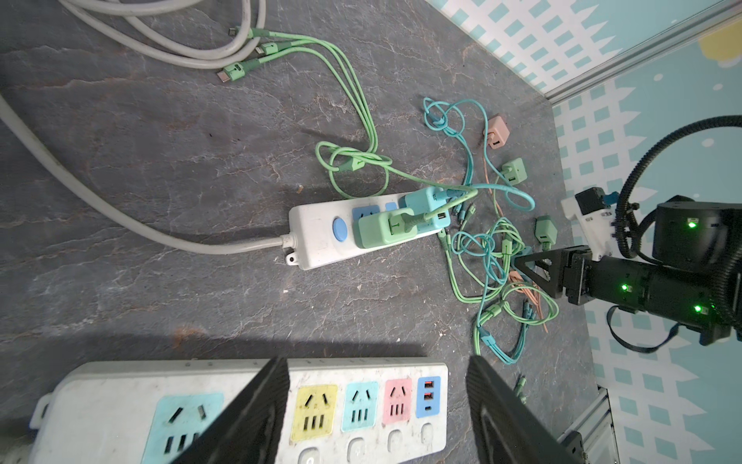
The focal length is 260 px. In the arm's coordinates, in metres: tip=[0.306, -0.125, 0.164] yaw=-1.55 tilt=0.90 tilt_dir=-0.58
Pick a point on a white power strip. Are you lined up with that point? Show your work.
White power strip: at (109, 416)
Where the gripper would land, going straight down: (265, 327)
Gap right in the image ≈ -0.082 m
Gap up in the image ≈ -0.033 m
Image right, in the arm's axes = (cos(yaw), sin(yaw)) = (cos(-1.55), sin(-1.55)) = (0.021, -1.000)
Image up, in the arm's axes = (-sin(yaw), cos(yaw)) = (1.000, 0.021)
Move = gap right × image right + gap up × image up = -0.082 × (0.021, -1.000) + (-0.033) × (1.000, 0.021) = (-0.035, 0.081) m
Target = tip + move = (0.306, -0.125) + (-0.035, 0.081) = (0.271, -0.044) m
Distance to move = √((-0.035)² + 0.081²) = 0.088 m
Lined up (within 0.02 m)? 0.088 ≥ 0.02, so no
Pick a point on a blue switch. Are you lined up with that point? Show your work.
Blue switch: at (338, 224)
Where the gripper would land, going straight down: (265, 327)
Gap right in the image ≈ 0.048 m
Gap up in the image ≈ 0.082 m
Image right, in the arm's axes = (cos(yaw), sin(yaw)) = (cos(-1.55), sin(-1.55)) = (0.021, -1.000)
Image up, in the arm's axes = (-sin(yaw), cos(yaw)) = (1.000, 0.021)
Move = gap right × image right + gap up × image up = 0.048 × (0.021, -1.000) + 0.082 × (1.000, 0.021) = (0.083, -0.046) m
Target = tip + move = (0.306, -0.125) + (0.083, -0.046) = (0.389, -0.171) m
Distance to move = √(0.083² + (-0.046)²) = 0.095 m
Lined up (within 0.02 m)? 0.095 ≥ 0.02, so no
